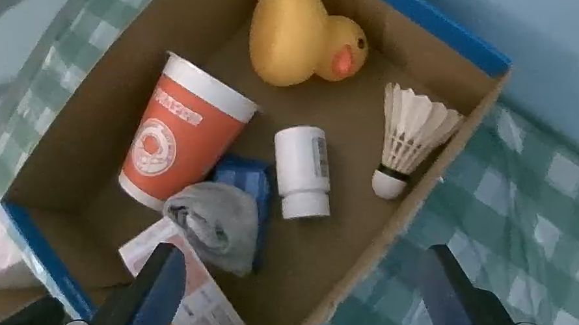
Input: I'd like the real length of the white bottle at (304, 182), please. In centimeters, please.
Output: 6.4 cm
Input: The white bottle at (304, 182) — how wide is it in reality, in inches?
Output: 1.4 in
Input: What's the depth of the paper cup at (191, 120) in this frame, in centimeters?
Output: 25.6 cm
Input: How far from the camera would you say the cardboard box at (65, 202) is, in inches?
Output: 11.2 in
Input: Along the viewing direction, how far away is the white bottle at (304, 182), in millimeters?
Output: 277 mm
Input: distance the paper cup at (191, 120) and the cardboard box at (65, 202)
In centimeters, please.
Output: 14.3 cm
